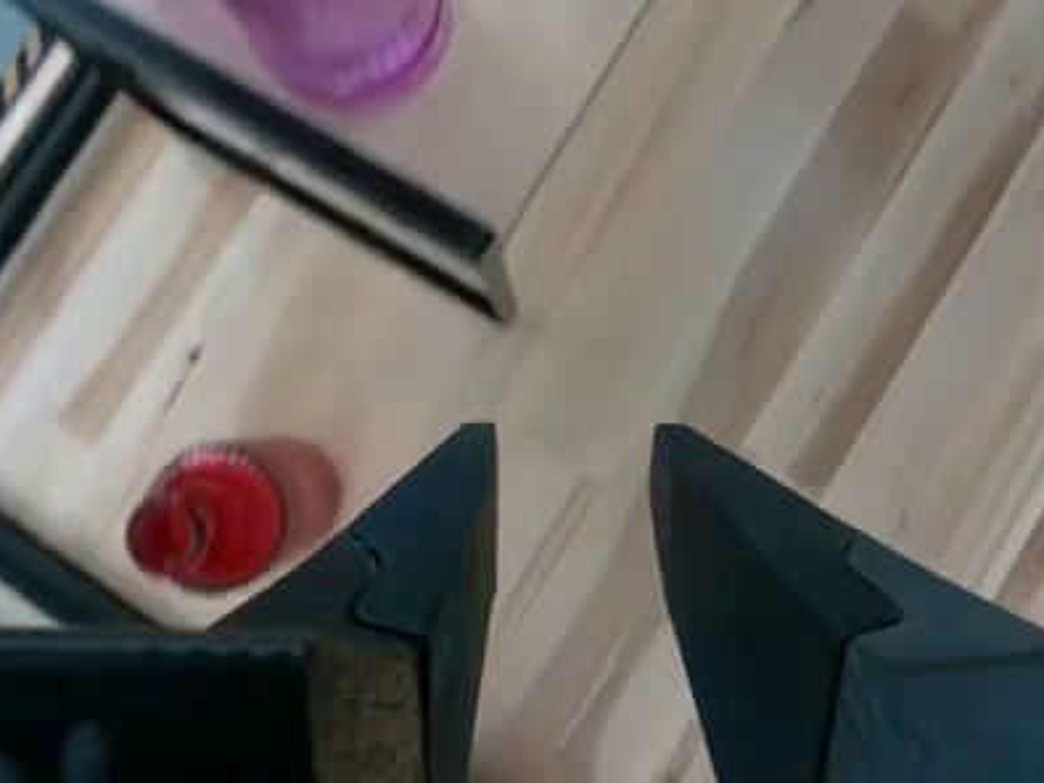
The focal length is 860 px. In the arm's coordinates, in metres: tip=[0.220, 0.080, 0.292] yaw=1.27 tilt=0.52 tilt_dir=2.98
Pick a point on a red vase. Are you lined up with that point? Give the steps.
Red vase: at (199, 511)
Where the gripper would land: (583, 456)
Error right in the picture ≈ -0.137 m
Error up in the picture ≈ -0.018 m
Picture right, in the arm's axes = (cos(yaw), sin(yaw)) = (cos(1.27), sin(1.27)) = (0.296, 0.955)
Picture up, in the arm's axes = (-sin(yaw), cos(yaw)) = (-0.955, 0.296)
Move = error right × picture right + error up × picture up = -0.137 × (0.296, 0.955) + (-0.018) × (-0.955, 0.296) = (-0.023, -0.136) m
New position = tip + move = (0.220, 0.080) + (-0.023, -0.136) = (0.197, -0.056) m
Distance to move = √((-0.023)² + (-0.136)²) = 0.138 m
Lined up (within 0.02 m)? 0.138 ≥ 0.02, so no
